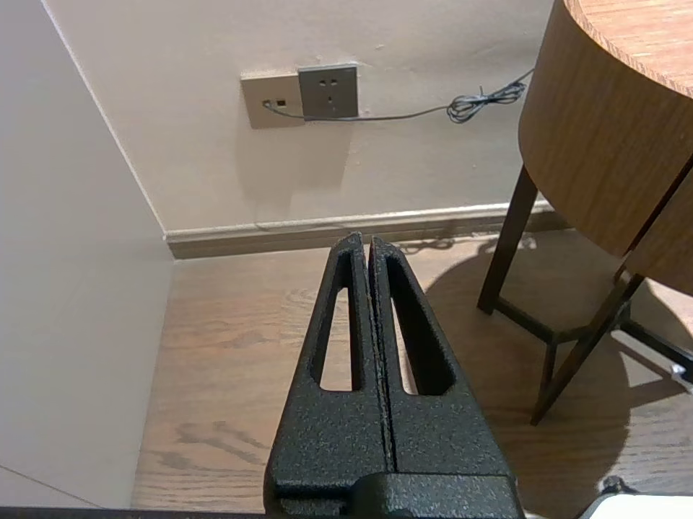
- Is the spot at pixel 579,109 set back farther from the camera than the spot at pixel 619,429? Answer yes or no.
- no
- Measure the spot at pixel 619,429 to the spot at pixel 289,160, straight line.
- ~0.660 m
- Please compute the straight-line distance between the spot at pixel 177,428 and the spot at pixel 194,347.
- ~0.142 m
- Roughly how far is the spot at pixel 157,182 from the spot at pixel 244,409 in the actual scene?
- ~0.410 m
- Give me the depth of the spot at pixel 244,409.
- ~0.742 m
